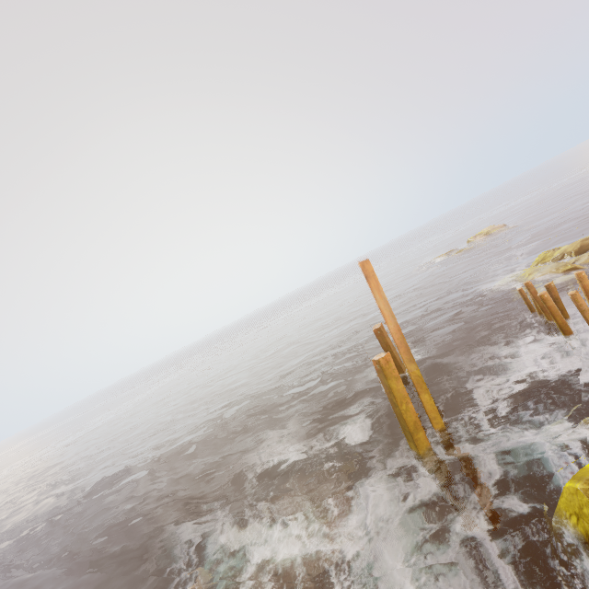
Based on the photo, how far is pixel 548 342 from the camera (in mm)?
11156

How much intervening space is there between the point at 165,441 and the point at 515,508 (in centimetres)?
2448

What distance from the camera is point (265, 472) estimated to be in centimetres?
1220

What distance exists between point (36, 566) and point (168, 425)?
1428 centimetres

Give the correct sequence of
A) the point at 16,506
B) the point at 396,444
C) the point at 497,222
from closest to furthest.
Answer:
the point at 396,444, the point at 16,506, the point at 497,222

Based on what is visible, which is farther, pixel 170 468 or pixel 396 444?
pixel 170 468

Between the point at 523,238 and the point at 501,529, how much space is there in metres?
33.1

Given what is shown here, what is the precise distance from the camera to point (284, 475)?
11.4 metres

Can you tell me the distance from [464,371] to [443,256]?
102 ft

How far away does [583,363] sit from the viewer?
9.24m

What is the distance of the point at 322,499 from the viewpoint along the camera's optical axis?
8570mm

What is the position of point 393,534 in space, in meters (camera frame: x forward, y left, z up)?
(6.96, -2.34, -5.66)

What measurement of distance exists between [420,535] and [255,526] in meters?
5.01

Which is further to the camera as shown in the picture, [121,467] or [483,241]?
[483,241]

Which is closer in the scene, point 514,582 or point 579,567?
point 579,567

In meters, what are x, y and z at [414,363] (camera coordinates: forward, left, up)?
(8.16, -3.33, -1.90)

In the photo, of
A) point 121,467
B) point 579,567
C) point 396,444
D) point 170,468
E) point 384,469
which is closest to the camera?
point 579,567

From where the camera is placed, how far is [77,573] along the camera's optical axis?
38.9 feet

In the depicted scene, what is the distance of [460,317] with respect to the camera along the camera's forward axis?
1798cm

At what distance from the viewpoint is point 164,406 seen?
4062 centimetres

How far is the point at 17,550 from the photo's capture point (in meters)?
17.2

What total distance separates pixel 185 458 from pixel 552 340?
19710 mm

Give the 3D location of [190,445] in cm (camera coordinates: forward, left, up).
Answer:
(1991, 706, -1023)
